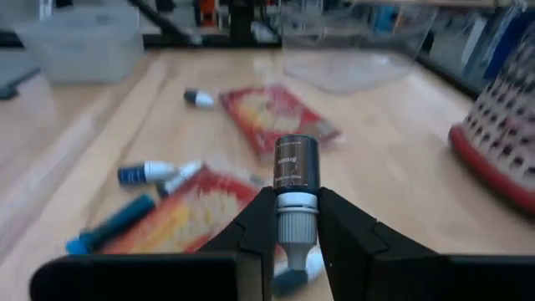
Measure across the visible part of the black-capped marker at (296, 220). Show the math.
Real size ≈ 5.2 cm
Edge pixels: (296, 135), (296, 269)
Apparent size = 269 - 135 = 134 px
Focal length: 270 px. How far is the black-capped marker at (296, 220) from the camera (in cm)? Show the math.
Distance from the camera = focal length · real size / apparent size = 270 · 5.2 / 134 = 10.5 cm
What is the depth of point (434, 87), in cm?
47.1
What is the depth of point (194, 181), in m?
0.252
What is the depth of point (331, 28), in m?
0.390
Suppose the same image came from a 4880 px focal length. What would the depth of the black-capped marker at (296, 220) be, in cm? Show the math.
Distance from the camera = focal length · real size / apparent size = 4880 · 5.2 / 134 = 189.4 cm
